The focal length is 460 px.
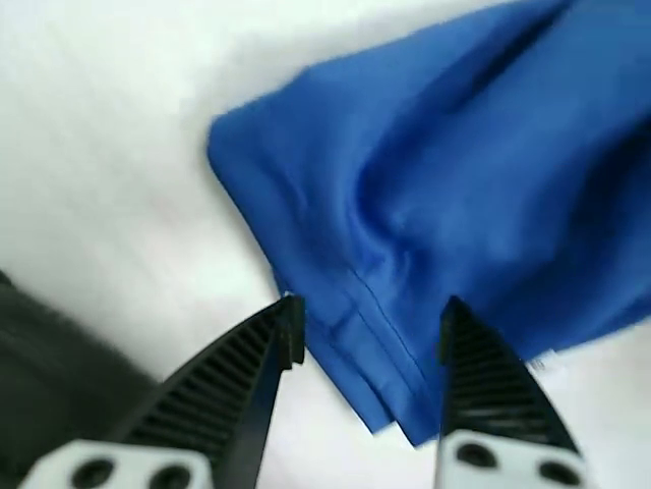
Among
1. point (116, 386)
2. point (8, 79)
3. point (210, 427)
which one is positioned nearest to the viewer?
point (210, 427)

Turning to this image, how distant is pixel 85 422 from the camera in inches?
6.75

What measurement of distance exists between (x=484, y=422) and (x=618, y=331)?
0.12m

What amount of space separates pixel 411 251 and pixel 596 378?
0.11 meters

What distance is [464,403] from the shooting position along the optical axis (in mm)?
87

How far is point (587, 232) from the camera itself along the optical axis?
0.508ft

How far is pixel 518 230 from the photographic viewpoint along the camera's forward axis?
0.522 feet

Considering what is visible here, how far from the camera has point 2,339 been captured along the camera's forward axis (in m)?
0.15

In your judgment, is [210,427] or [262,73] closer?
[210,427]

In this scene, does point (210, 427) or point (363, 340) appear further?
point (363, 340)

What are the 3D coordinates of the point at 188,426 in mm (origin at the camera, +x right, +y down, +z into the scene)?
(-25, 33, 83)

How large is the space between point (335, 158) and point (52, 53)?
8.5cm

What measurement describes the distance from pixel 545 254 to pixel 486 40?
0.250 ft

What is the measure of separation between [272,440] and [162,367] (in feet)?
0.20

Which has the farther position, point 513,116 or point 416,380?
point 416,380

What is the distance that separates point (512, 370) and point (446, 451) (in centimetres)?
3.0

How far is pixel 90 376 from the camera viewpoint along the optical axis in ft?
0.54

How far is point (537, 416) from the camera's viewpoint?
83mm

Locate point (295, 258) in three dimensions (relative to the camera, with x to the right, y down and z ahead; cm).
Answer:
(-1.1, 0.5, 16.2)

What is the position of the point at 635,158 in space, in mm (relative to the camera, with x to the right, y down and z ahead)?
(96, -27, 143)

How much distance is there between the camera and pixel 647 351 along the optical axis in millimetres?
195

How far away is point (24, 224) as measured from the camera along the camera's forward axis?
0.15 metres

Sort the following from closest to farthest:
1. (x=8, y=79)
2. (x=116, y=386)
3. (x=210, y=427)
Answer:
(x=210, y=427)
(x=8, y=79)
(x=116, y=386)
